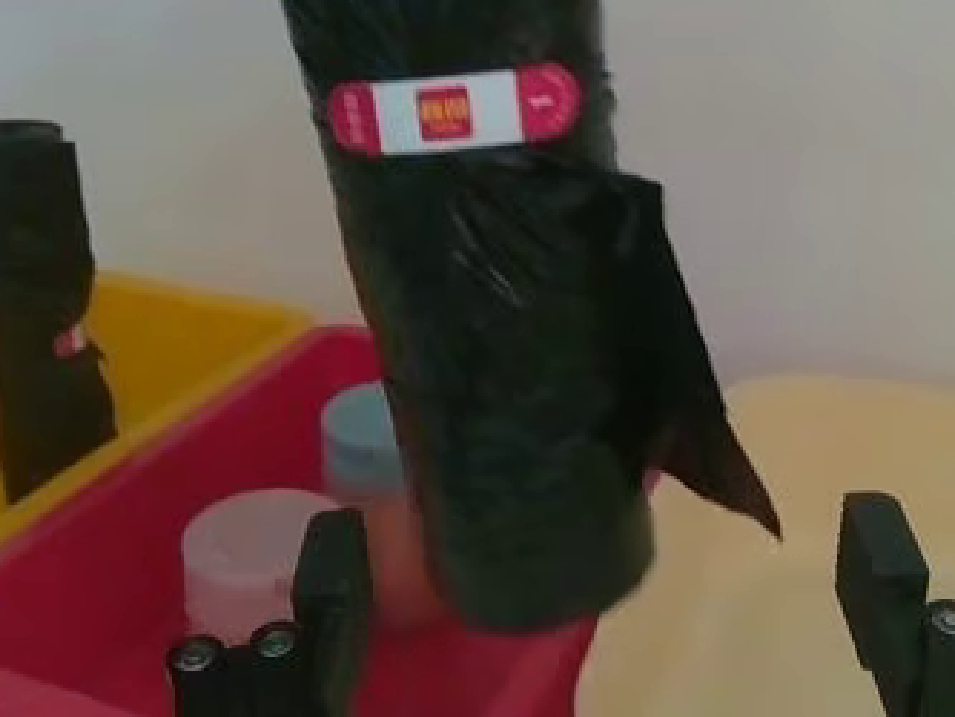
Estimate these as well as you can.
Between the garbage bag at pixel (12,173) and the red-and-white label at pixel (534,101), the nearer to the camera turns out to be the red-and-white label.
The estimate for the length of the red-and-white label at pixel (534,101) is 0.036 m.
